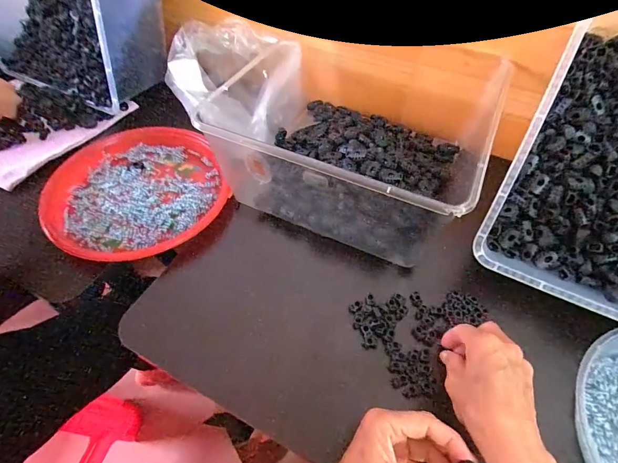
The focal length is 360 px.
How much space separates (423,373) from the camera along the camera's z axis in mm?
354

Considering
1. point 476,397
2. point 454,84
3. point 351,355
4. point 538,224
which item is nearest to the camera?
point 476,397

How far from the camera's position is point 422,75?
0.542 meters

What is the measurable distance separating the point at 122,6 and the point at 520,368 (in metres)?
0.695

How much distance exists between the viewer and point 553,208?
37.2 cm

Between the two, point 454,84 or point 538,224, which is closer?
point 538,224

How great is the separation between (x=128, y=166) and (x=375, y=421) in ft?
1.575

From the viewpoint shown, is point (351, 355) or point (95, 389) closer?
point (351, 355)

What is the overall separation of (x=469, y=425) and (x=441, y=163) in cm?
35.3

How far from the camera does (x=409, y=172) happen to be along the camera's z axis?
453mm

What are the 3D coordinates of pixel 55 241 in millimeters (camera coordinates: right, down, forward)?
(-308, 12, 435)

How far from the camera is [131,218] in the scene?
47.5 cm

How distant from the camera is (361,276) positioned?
48.4cm

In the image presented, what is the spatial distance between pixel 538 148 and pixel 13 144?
0.776 m

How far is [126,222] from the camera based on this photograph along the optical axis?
1.552ft

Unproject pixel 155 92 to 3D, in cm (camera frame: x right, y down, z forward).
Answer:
(-27.8, -25.3, 64.9)

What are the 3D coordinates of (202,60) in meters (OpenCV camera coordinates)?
(-0.187, -0.301, 0.626)

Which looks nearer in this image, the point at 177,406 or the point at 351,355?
the point at 351,355

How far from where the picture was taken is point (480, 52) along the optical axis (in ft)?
1.571

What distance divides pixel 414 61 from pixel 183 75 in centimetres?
36.5

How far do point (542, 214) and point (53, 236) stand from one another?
1.862ft

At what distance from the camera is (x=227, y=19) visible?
61.5 centimetres

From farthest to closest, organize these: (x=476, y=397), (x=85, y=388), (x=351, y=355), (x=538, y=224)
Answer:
(x=85, y=388) → (x=351, y=355) → (x=538, y=224) → (x=476, y=397)
